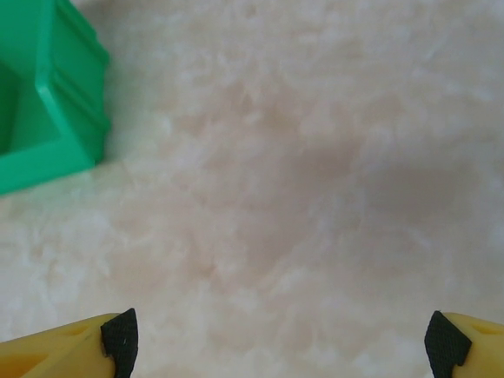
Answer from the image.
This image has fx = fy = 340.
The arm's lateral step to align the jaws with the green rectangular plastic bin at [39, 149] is 18.6 centimeters to the left.
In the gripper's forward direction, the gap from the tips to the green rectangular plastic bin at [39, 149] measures 18.7 centimeters.
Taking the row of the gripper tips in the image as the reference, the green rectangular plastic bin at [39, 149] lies above it.
